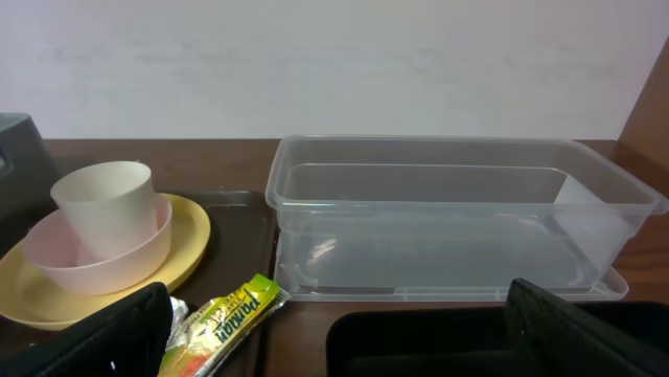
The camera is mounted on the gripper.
In a selfie-style mirrored version of this photo, is the white cup on the left side?
1. no
2. yes
1
With x increasing rightward, is the step dx from the white cup to the image centre positive?
1. yes
2. no
1
Suppose the plate at (38, 305) moved straight down the image without any sideways drift. Would it end up in the left half of the frame?
1. no
2. yes
2
